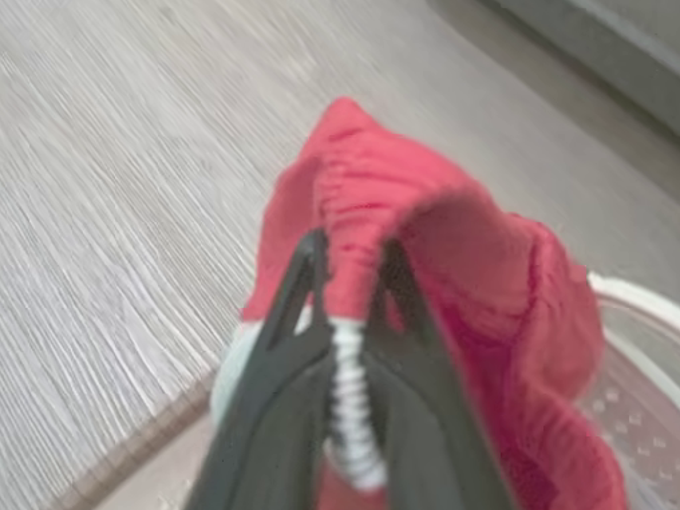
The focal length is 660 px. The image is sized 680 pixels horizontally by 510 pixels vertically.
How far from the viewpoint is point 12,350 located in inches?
16.71

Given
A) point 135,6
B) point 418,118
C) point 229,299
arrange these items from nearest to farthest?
1. point 229,299
2. point 418,118
3. point 135,6

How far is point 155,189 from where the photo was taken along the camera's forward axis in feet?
1.527

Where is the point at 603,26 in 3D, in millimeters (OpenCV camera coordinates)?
(152, -132, 359)

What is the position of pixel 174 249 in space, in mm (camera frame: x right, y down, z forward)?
(-111, -5, 446)

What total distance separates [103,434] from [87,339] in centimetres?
6.0

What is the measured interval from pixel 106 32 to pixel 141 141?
0.382 feet

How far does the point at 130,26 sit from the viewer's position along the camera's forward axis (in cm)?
52.7

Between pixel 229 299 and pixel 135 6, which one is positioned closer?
pixel 229 299

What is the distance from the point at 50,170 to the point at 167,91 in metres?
0.103

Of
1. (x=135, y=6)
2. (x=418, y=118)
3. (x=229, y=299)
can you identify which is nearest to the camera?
(x=229, y=299)

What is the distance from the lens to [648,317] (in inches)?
9.61

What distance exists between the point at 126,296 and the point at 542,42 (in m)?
0.362

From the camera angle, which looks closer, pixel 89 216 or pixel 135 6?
pixel 89 216

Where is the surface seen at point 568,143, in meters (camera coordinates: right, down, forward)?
(0.166, -0.081, 0.464)

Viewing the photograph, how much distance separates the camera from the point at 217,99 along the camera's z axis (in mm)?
493

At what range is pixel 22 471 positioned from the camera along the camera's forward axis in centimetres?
39.6

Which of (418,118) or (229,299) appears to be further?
(418,118)

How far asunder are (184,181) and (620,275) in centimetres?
30.5

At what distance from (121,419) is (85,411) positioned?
0.90 inches

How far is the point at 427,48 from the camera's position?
503 mm

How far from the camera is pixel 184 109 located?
492mm

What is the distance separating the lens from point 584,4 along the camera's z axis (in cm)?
36.0
